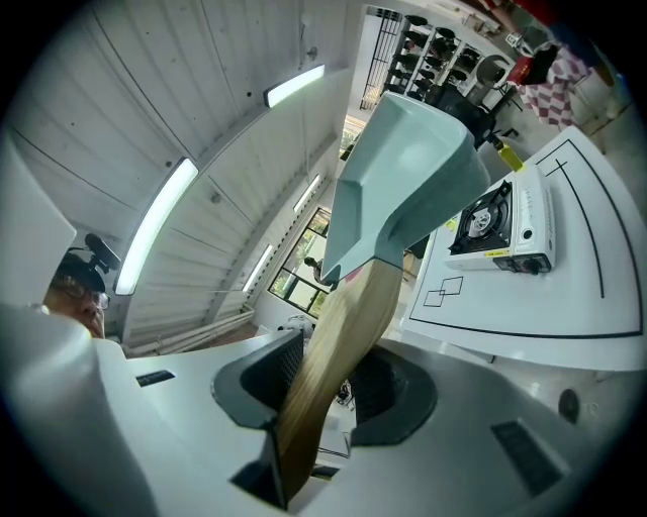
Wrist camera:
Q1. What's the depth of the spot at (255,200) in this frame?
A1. about 253.9 cm

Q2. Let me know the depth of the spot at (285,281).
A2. about 478.7 cm

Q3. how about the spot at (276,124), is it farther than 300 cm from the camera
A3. no

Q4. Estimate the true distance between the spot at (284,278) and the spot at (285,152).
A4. about 352.3 cm

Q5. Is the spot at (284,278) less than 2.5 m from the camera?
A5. no

